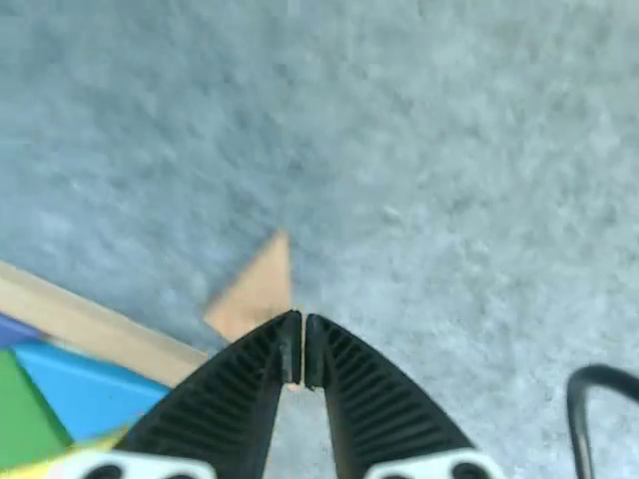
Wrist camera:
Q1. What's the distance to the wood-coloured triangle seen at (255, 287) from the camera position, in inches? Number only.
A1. 5.2

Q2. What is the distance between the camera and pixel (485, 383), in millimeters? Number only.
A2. 140

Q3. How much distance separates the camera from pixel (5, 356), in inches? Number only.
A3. 4.9

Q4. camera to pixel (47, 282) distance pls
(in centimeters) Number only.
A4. 13.0

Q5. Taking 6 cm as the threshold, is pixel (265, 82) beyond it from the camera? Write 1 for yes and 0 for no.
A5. 1

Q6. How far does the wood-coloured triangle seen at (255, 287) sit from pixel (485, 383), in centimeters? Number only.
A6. 7.7

